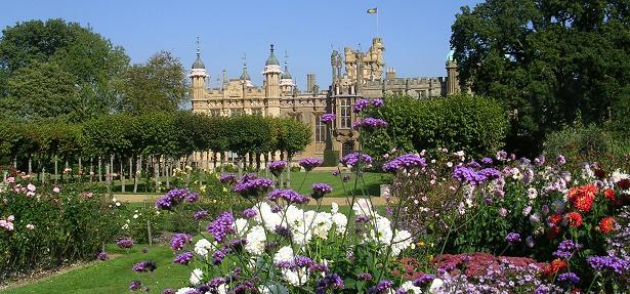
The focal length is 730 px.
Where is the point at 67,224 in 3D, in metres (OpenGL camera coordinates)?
(-3.94, -1.24, -11.67)

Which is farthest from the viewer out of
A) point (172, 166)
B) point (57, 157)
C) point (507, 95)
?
point (172, 166)

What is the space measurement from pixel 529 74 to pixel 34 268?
24169 mm

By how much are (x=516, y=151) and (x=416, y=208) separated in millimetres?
25257

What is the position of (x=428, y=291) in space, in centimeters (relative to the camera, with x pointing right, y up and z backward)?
(76, -97, -493)

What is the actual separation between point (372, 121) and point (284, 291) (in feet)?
3.85

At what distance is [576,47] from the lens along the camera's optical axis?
3064 cm

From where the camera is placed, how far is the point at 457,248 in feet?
30.2

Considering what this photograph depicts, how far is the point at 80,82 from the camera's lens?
54.2 meters

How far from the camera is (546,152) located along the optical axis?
936 inches

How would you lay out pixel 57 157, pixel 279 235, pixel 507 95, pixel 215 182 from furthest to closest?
1. pixel 57 157
2. pixel 507 95
3. pixel 215 182
4. pixel 279 235

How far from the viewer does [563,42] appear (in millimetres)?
30953

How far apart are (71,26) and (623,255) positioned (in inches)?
2225

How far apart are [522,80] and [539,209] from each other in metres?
23.7

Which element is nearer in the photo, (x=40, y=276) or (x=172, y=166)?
(x=40, y=276)

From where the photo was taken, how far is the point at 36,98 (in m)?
46.3

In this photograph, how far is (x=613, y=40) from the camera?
30688 mm

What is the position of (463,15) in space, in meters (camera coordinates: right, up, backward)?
(6.67, 5.89, -32.94)

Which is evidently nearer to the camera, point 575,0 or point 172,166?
point 575,0

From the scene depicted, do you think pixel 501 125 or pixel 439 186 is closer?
pixel 439 186

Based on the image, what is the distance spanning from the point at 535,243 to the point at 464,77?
87.4ft

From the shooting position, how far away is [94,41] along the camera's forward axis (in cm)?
5606

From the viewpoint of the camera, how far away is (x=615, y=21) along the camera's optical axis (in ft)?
102
